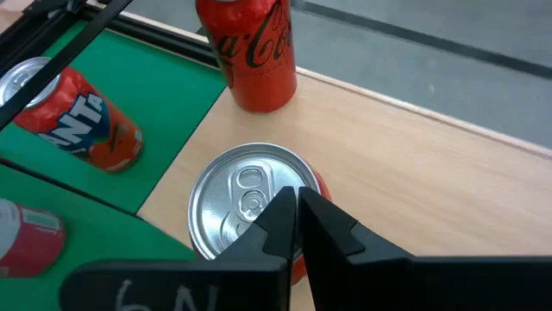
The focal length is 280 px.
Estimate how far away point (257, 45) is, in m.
0.193
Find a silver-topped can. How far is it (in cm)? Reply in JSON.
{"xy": [244, 177], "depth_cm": 12.4}
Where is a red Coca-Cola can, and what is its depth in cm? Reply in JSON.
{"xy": [31, 227], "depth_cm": 25.2}
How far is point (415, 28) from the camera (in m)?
1.405
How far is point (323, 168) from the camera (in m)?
0.244
